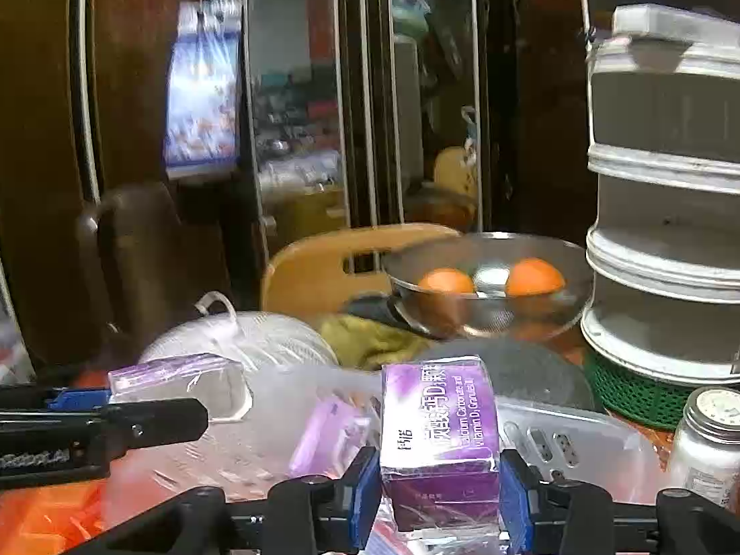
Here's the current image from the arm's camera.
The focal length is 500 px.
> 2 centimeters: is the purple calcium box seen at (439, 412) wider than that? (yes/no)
Yes
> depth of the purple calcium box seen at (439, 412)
0.142 meters from the camera.
